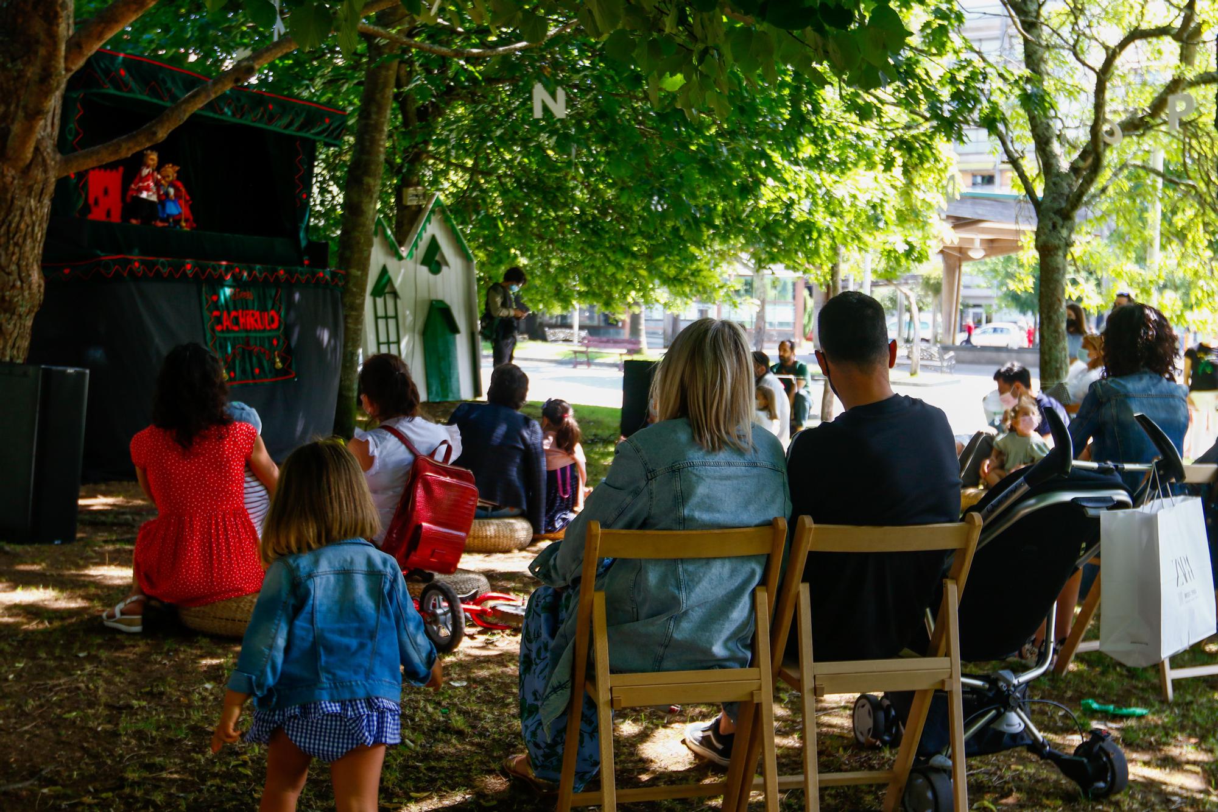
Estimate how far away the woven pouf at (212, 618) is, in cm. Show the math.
Edge pixels: (177, 612), (257, 597)
Real size ≈ 36.3 cm
Apparent size = √((257 - 177)² + (612 - 597)²) = 81 px
Focal length ≈ 1130 px
Distance = focal length × real size / apparent size = 1130 × 36.3 / 81 = 506.4 cm
